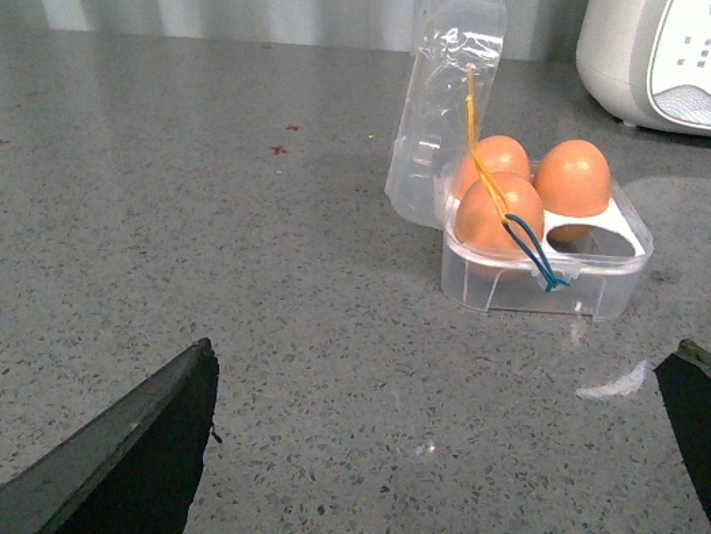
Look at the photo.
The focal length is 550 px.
**Question:** If the box near [601, 267] is the target, which direction of camera turn would worsen the aim, left or right?
(A) right (B) left
**Answer:** (B)

**Question:** If horizontal pixel positions are counted from the image's right edge, is the egg near [501, 154]'s value larger or smaller than the gripper's?
(A) smaller (B) larger
**Answer:** (A)

**Question:** From the wrist camera's view, if the gripper slides left, is it moving toward or away from the egg near [501, 154]?
(A) toward (B) away from
**Answer:** (B)

